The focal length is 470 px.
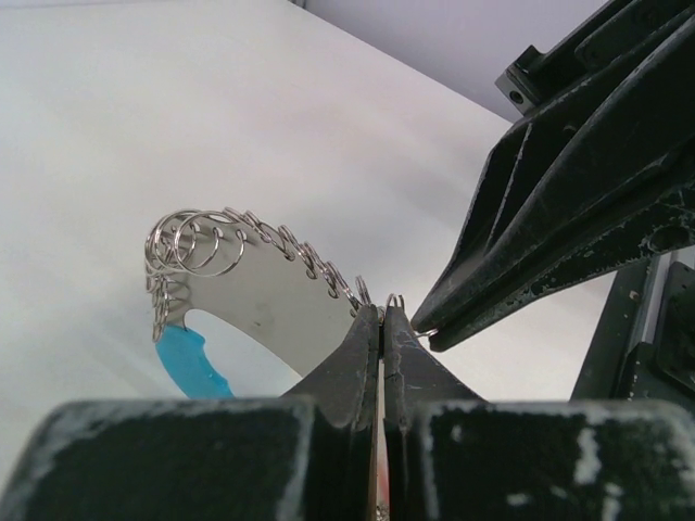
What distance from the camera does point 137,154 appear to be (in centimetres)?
42.1

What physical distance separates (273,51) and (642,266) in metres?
0.55

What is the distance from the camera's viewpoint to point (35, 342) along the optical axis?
27.7 centimetres

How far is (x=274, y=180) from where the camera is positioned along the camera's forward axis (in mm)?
443

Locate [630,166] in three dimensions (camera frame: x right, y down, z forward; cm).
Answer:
(6.7, -2.2, 10.4)

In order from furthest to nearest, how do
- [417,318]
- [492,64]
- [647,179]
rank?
1. [492,64]
2. [417,318]
3. [647,179]

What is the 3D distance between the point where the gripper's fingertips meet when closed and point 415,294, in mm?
231

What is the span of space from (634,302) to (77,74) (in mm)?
603

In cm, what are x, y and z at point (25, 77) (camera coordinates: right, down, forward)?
(-29.5, -16.9, 45.8)

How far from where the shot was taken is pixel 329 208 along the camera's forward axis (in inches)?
17.00

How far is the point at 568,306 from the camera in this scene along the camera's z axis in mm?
413

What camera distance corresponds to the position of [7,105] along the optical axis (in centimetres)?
42.3

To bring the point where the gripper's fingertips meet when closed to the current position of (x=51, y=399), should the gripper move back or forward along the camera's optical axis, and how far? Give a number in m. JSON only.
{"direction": "forward", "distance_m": 0.107}

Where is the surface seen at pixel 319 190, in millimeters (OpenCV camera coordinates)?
(-25, -66, 449)

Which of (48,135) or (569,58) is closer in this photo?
(569,58)

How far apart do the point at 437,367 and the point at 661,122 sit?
0.07 meters

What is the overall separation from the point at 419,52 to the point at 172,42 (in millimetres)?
401

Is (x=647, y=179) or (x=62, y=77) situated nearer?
(x=647, y=179)

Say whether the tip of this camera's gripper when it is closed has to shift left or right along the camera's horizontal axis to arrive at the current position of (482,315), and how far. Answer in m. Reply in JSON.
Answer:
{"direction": "right", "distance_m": 0.030}

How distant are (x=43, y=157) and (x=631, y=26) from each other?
0.42 m

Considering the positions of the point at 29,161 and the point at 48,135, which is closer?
the point at 29,161

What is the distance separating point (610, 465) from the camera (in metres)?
0.03

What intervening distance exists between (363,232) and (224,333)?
0.16 meters

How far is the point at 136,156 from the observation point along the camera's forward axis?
417mm

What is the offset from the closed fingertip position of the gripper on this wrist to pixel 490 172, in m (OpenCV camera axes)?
(0.043, -0.052, 0.024)

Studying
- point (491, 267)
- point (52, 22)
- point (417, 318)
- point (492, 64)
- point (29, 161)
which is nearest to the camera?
point (491, 267)

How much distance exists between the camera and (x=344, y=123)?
1.832ft
